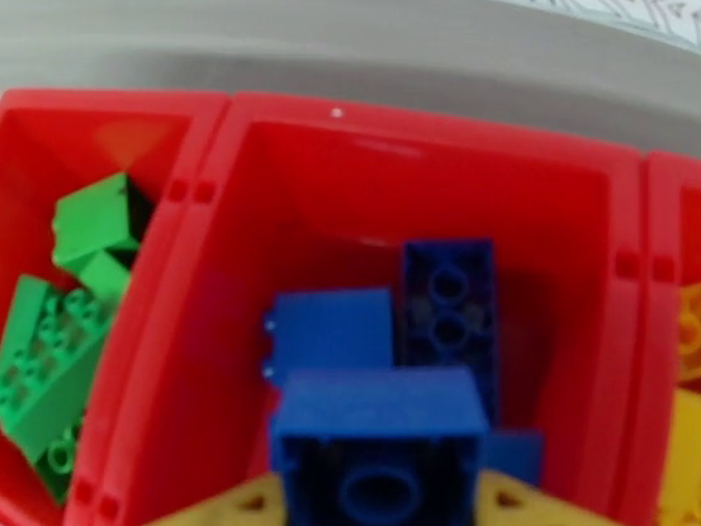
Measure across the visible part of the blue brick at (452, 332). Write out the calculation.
Real size ≈ 3.0 cm
Edge pixels: (405, 332), (497, 332)
Apparent size = 497 − 405 = 92 px
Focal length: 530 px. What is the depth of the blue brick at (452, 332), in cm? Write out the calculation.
Distance from the camera = focal length × real size ÷ apparent size = 530 × 3.0 ÷ 92 = 17.3 cm
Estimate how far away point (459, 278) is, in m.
0.176
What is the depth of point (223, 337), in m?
0.150
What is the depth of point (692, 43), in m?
0.259
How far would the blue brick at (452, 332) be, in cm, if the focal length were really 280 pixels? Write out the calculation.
Distance from the camera = focal length × real size ÷ apparent size = 280 × 3.0 ÷ 92 = 9.1 cm
